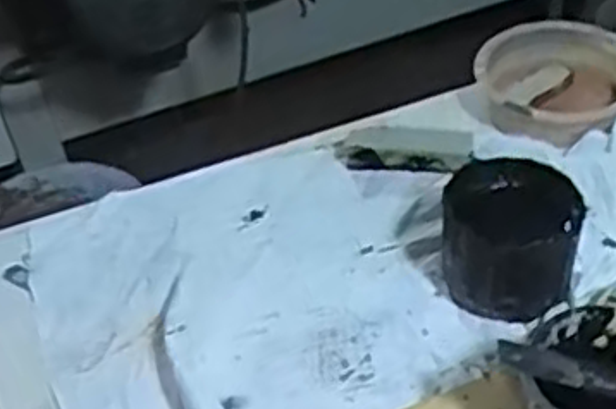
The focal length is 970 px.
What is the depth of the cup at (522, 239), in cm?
62.9
